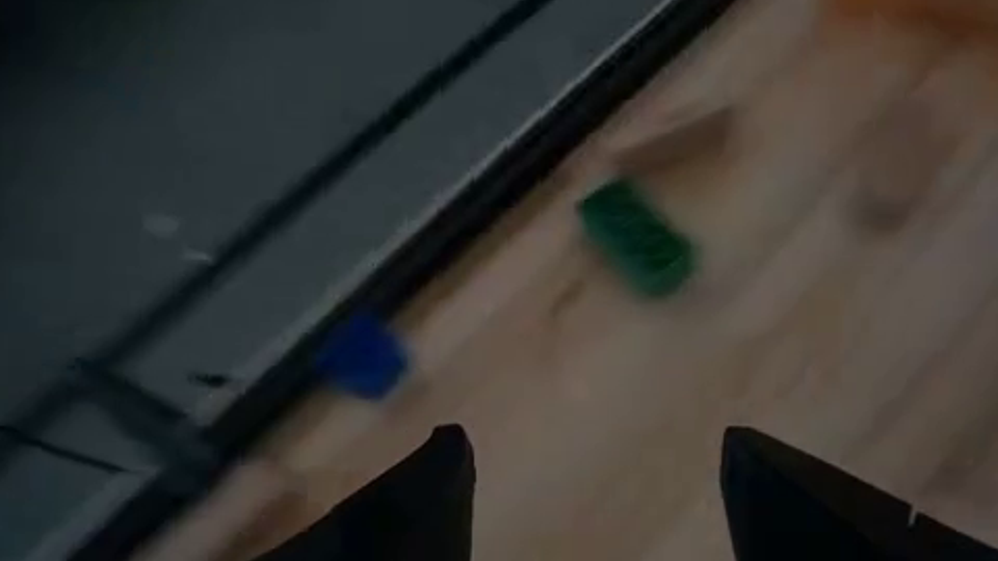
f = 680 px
Question: If a cover slid in from the right edge of the image, would the blue block at (x=364, y=356) be hidden after or before the green block at (x=635, y=237)?
1: after 2: before
Answer: 1

Question: Imagine looking back at the camera from the far side of the scene. Would the green block at (x=635, y=237) be on your left or right compared to the blue block at (x=364, y=356)?
1: left 2: right
Answer: 1

Question: If y increases upward from the bottom of the image, is the y of the blue block at (x=364, y=356) minus the y of the green block at (x=635, y=237) positive or negative?
1: negative 2: positive
Answer: 1

